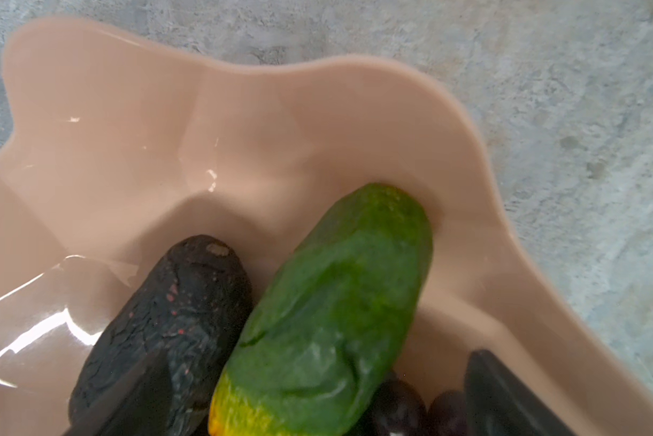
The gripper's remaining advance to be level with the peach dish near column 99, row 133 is 0.052 meters.
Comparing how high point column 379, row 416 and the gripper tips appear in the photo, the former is lower.
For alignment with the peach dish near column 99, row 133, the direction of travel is left.
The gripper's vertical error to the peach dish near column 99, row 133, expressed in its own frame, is 0.042 meters up.
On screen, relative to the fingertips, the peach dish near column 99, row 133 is higher.
